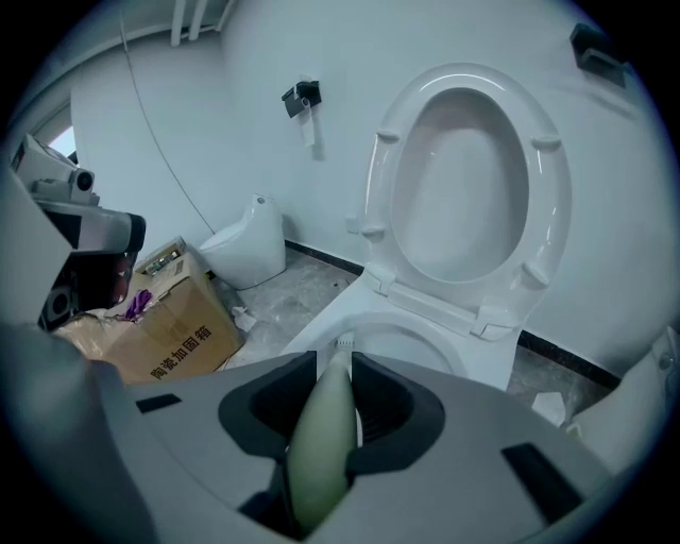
How far away from the viewer does the bowl near [425, 346] sit?
Answer:
The bowl near [425, 346] sits about 33.0 centimetres away.
Please tell me the depth of the point at [328, 193] as seen from the camera.
Answer:
It's roughly 87.0 centimetres from the lens.
How far off is the point at [413, 231] from whoever took this picture?
Answer:
Approximately 30.0 centimetres.
camera to the point at [435, 242] longer than camera to the point at [311, 252]? True or false?
Answer:
False.
Which is nearest the camera out of the point at [325, 294] and the point at [422, 357]?
Answer:
The point at [422, 357] is closest.
Let me know the depth of the point at [270, 244].
Answer:
Around 109.5 centimetres.
Estimate the real-world distance between the point at [311, 252] and the bowl near [425, 346].
Answer:
Roughly 117.6 centimetres.
